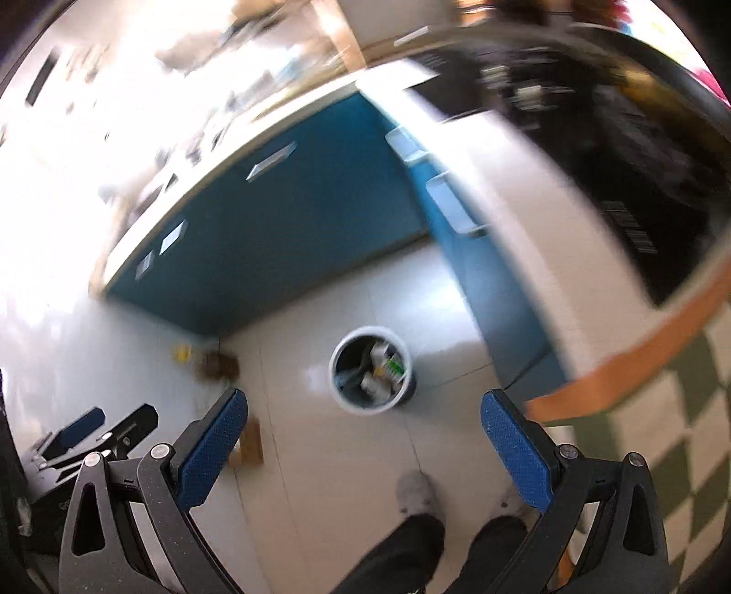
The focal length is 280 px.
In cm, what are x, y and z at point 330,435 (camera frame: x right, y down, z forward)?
(-12.9, 48.7, 101.5)

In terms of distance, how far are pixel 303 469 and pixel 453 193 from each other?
109.6 cm

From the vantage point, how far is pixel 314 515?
2.983ft

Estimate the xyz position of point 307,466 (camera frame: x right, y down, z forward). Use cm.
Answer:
(-22.6, 63.4, 99.9)

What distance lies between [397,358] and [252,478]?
90.2 cm

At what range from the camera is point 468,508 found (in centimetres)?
73.6

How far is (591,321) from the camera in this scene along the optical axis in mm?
192

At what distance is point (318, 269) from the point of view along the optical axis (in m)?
1.127

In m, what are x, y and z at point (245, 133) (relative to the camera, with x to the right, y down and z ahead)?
(-0.319, -0.476, 0.611)

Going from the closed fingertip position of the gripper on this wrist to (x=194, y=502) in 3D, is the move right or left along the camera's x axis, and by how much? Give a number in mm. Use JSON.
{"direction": "left", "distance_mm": 53}

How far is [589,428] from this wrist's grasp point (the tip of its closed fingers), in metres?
0.241

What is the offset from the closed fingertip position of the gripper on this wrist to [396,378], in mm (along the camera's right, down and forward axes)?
(104, 180, 735)

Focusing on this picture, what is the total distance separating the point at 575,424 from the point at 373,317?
3.035ft

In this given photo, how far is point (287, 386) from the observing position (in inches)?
45.66

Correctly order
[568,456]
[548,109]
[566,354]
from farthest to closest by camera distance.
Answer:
[548,109]
[566,354]
[568,456]

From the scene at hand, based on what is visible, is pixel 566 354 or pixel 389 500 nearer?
pixel 566 354

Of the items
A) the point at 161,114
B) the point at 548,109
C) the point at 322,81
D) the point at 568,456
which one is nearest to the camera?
the point at 568,456

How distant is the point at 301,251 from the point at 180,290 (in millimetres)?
525

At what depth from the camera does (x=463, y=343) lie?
0.953m

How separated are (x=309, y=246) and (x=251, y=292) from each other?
345 mm

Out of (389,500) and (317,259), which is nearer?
(389,500)

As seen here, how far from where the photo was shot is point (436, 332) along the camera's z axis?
39.62 inches

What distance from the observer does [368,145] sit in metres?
0.683

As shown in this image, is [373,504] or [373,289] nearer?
[373,504]

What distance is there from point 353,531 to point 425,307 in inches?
36.37

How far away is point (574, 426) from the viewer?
0.222 meters

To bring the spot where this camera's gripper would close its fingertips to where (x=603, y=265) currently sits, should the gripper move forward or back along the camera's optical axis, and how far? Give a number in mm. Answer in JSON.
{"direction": "forward", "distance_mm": 70}
